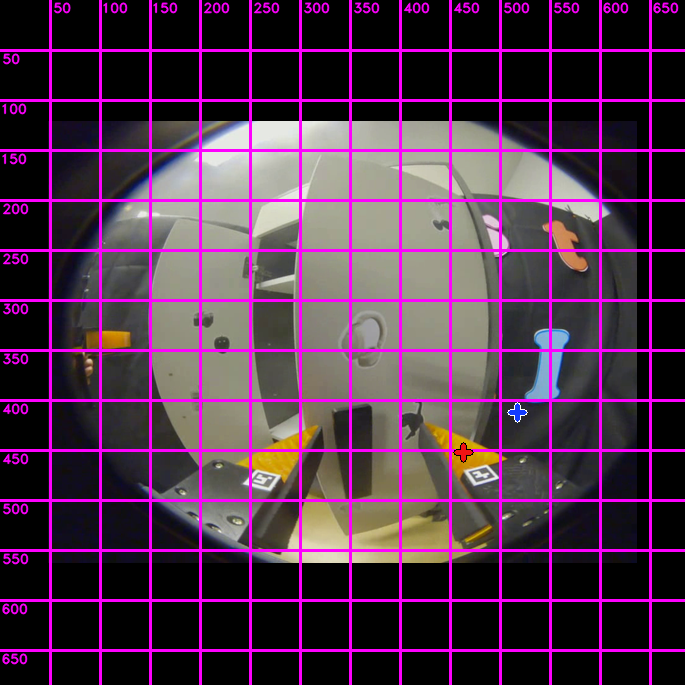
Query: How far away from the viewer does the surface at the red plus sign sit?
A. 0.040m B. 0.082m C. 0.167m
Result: B
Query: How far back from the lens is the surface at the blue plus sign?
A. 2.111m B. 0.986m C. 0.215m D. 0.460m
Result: D
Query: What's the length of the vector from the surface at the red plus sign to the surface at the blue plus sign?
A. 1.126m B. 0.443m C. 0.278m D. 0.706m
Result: D
